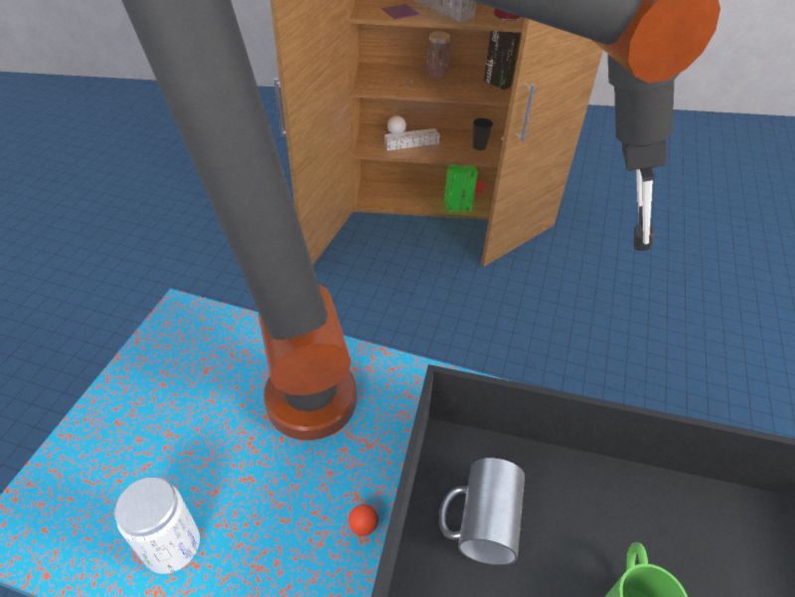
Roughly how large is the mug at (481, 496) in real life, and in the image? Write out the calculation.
True size ≈ 12.6 cm
Edge pixels: (475, 560), (485, 459)
Apparent size = √((485 − 475)² + (560 − 459)²) = 101 px
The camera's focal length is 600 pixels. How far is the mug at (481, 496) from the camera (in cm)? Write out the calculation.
Distance = focal length × true size ÷ apparent size = 600 × 12.6 ÷ 101 = 74.9 cm
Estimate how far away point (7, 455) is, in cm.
152.5
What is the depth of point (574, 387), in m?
1.720
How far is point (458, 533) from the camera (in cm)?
76.3
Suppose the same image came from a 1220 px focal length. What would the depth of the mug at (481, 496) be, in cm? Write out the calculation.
Distance = focal length × true size ÷ apparent size = 1220 × 12.6 ÷ 101 = 152.2 cm
